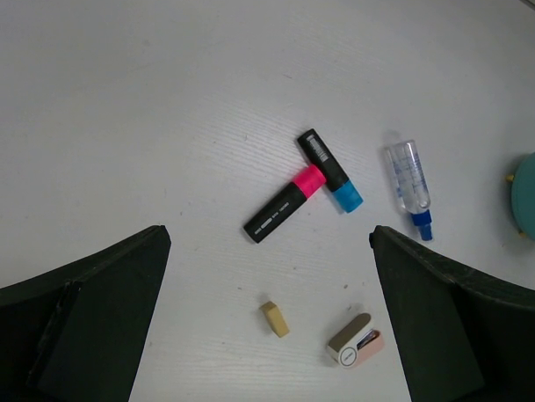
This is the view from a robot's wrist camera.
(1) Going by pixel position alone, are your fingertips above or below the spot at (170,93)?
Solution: Below
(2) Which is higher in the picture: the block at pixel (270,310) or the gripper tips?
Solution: The gripper tips
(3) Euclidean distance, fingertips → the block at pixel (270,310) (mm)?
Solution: About 228 mm
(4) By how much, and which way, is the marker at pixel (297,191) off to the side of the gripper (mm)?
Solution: Right by 21 mm
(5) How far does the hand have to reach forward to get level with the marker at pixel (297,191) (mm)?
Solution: About 157 mm
